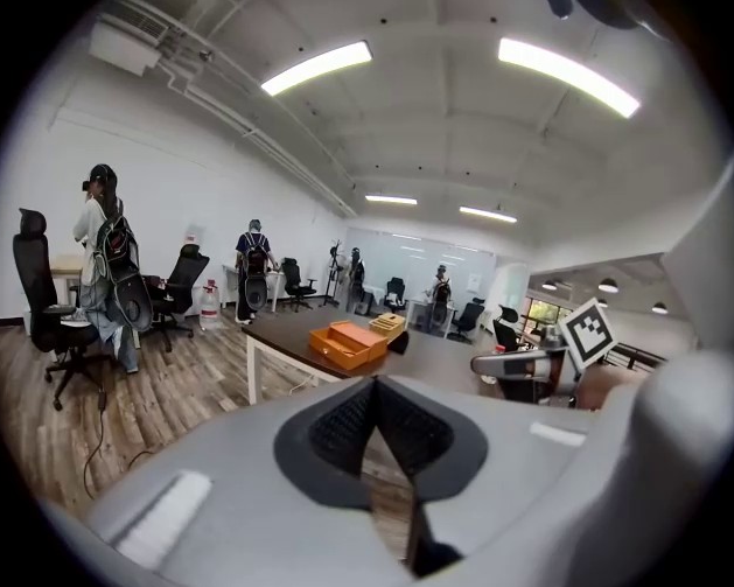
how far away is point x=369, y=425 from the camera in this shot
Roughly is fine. Point x=369, y=425 sits about 4 inches away.
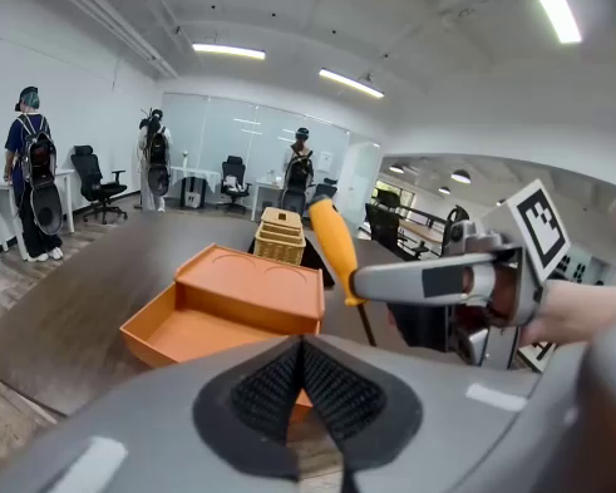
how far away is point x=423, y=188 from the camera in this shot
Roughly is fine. Point x=423, y=188 sits about 175 inches away.
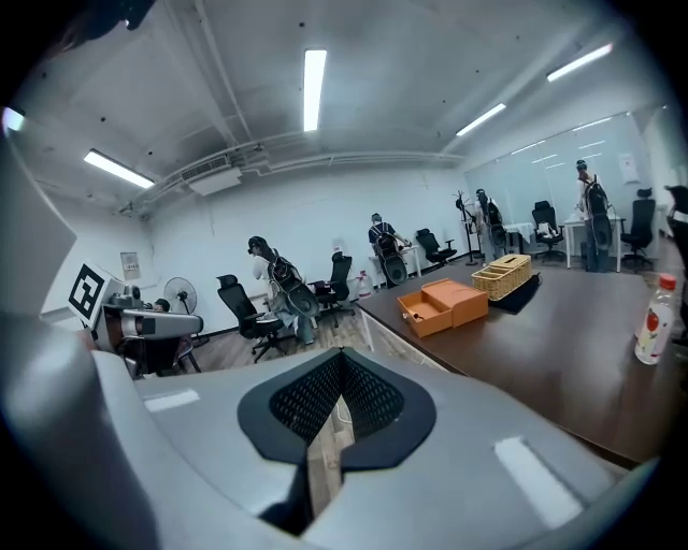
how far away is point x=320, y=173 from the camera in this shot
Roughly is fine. Point x=320, y=173 sits about 121 inches away.
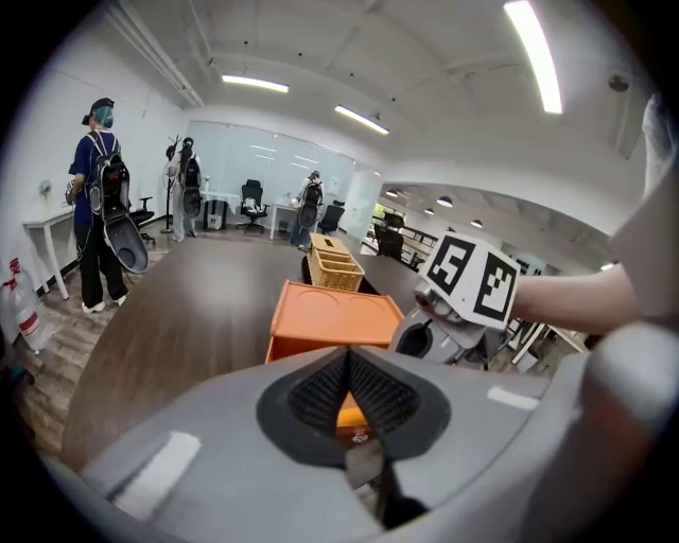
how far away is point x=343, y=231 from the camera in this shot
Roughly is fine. Point x=343, y=231 sits about 190 inches away.
